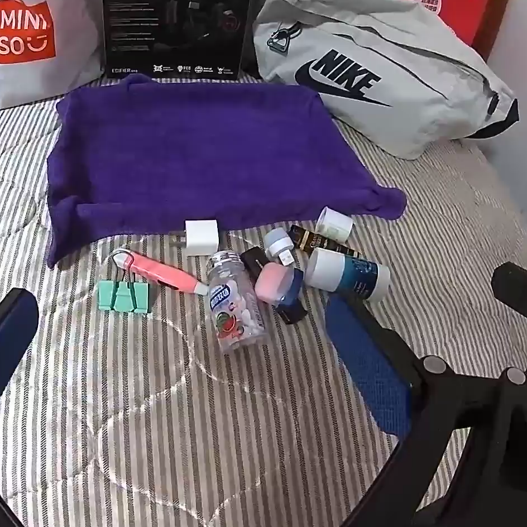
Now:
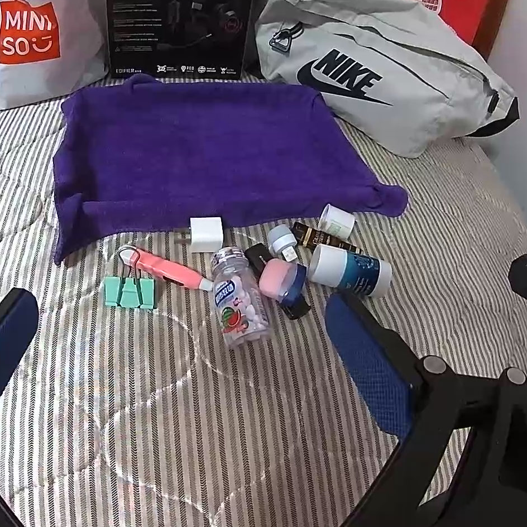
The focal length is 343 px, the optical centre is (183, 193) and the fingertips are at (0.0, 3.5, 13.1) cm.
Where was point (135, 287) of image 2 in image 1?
[129, 291]
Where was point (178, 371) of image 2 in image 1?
[172, 376]
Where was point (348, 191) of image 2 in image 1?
[346, 194]
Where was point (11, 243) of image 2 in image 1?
[4, 245]
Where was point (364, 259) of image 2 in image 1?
[362, 263]
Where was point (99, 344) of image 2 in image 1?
[93, 348]
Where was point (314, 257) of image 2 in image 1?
[311, 261]
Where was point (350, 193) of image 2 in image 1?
[348, 196]
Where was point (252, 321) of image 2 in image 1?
[248, 326]
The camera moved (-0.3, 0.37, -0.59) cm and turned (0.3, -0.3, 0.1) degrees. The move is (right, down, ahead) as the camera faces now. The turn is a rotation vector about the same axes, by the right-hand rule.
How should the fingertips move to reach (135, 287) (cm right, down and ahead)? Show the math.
In image 1: (129, 291)
Lens distortion: small
Corrected for the turn = (129, 291) rotated by (-0.3, 0.3, -0.1) degrees = (131, 293)
Disparity in y = 293 − 287 = 6 px, too small to triangulate
Estimated depth ≈ 27.8 cm
Right of the camera ≈ -4.0 cm
Down from the camera ≈ 7.9 cm
From the fingertips = (right, down, depth) − fingertips = (-4.0, 7.9, 27.8) − (0.0, 3.5, 13.1) = (-4.0, 4.4, 14.7) cm
If I closed now, would that point be between the fingertips? no
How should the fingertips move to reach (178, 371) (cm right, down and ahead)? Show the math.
In image 1: (172, 376)
Lens distortion: too large to triangulate
Estimated depth ≈ 24.2 cm
Right of the camera ≈ -0.4 cm
Down from the camera ≈ 13.9 cm
From the fingertips = (right, down, depth) − fingertips = (-0.4, 13.9, 24.2) − (0.0, 3.5, 13.1) = (-0.4, 10.4, 11.1) cm
If I closed now, would that point be between the fingertips? no
